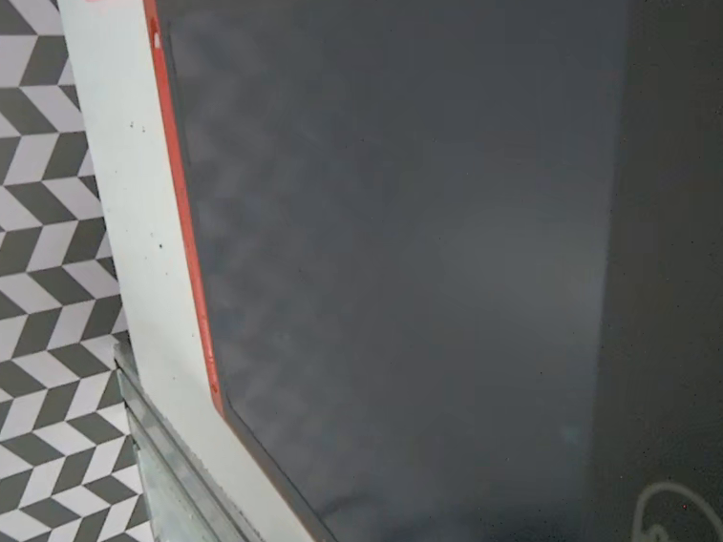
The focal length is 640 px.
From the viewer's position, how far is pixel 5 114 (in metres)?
0.412

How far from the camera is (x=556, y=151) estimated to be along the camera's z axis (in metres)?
0.084

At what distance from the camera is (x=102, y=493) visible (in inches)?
20.49

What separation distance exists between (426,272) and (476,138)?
0.028 m

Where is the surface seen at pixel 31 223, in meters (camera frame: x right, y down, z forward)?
(-0.220, -0.028, 0.437)

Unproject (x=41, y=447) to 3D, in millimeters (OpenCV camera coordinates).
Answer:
(-241, 126, 482)

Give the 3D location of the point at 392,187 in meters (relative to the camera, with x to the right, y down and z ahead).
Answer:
(0.006, -0.013, 0.115)

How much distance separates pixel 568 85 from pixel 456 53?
0.020 meters

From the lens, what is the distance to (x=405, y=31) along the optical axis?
0.101m

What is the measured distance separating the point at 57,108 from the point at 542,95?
414 mm

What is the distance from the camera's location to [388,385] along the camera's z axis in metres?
0.137

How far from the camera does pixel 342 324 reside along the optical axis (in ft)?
0.480

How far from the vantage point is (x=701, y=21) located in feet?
0.216

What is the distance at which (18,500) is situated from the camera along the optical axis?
1.585 ft

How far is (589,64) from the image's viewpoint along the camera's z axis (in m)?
0.077
